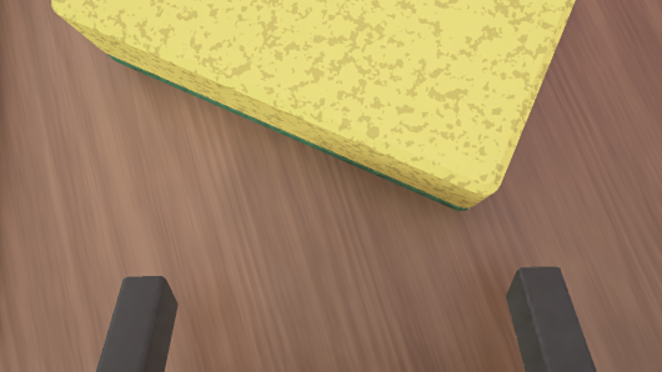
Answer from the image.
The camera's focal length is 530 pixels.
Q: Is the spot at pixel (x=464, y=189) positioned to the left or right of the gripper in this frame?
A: My answer: right.
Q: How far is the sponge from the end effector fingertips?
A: Around 0.064 m to the sponge.
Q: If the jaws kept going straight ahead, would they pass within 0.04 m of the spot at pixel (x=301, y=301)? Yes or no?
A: yes
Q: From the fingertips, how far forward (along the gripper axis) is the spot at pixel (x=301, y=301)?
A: 0.008 m more.
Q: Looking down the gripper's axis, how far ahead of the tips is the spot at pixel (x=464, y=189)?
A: Around 0.011 m to go.
